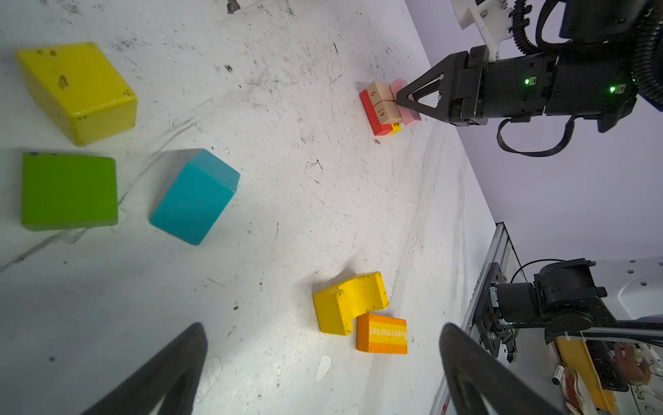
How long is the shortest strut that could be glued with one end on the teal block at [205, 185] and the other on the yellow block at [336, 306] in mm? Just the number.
90
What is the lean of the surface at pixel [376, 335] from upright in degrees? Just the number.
89
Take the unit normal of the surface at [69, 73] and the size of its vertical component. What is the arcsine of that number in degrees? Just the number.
87
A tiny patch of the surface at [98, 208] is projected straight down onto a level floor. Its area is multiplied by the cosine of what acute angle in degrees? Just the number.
3
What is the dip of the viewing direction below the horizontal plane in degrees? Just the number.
44
